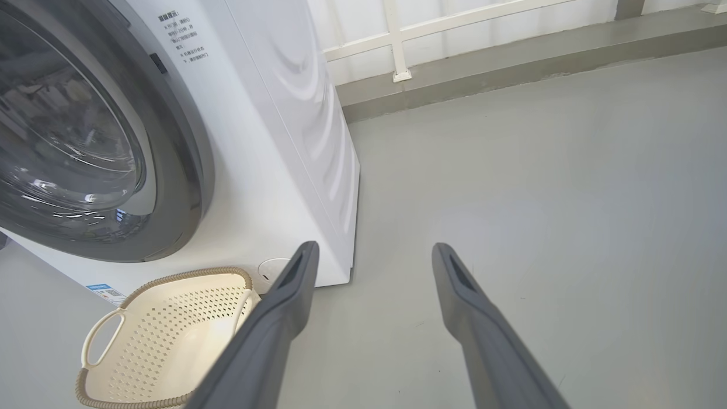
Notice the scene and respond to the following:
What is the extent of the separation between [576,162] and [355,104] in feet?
2.235

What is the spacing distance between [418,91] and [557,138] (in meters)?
0.465

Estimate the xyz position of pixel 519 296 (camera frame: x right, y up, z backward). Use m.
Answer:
(0.248, -0.145, -0.451)

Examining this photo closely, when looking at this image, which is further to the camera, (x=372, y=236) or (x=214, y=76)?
(x=372, y=236)

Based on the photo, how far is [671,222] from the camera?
0.455m

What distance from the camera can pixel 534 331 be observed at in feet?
1.339

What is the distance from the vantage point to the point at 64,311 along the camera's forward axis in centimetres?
76.3

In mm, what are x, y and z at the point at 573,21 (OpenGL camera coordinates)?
(746, 648, -972)

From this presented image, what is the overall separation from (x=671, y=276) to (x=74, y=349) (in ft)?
3.910

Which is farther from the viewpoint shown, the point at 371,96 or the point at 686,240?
the point at 371,96

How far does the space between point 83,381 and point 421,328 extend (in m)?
0.535

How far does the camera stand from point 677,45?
2.598ft

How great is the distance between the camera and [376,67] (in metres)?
1.054

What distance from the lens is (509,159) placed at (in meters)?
0.687

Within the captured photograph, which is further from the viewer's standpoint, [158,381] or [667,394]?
[158,381]

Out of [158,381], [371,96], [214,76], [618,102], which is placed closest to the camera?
[214,76]

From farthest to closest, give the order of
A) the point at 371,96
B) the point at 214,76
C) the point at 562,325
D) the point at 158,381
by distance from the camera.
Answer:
the point at 371,96 → the point at 158,381 → the point at 562,325 → the point at 214,76

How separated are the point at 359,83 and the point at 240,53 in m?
0.843

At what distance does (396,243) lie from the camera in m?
0.604

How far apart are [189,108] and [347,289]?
397 mm

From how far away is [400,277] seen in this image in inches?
21.30

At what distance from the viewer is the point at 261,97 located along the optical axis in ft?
1.086

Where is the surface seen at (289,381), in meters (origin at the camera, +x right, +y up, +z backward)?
(-0.119, -0.284, -0.463)
